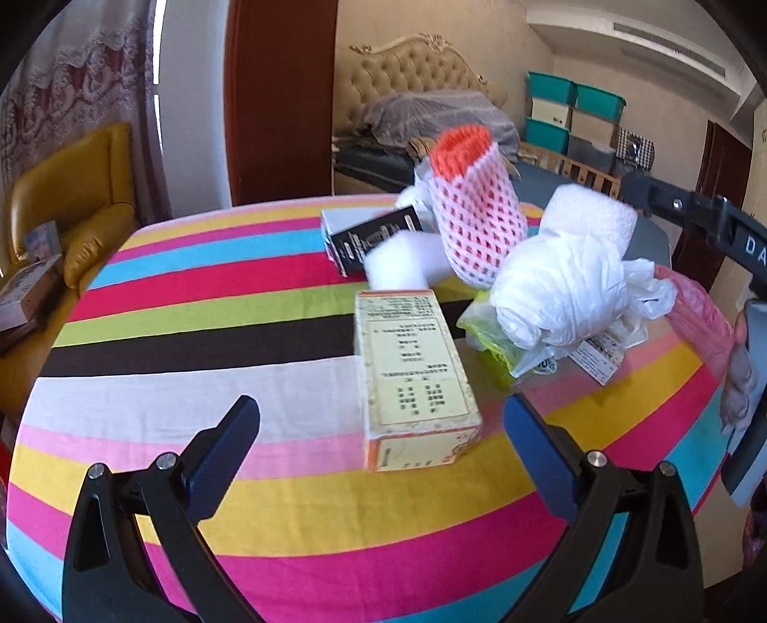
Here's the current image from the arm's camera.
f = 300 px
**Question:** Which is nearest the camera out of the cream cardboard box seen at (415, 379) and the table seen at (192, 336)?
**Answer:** Looks like the cream cardboard box.

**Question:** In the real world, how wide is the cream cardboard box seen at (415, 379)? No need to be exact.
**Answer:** Best guess: 5 cm.

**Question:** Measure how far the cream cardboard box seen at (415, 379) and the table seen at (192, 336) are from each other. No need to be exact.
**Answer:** It's about 19 cm.

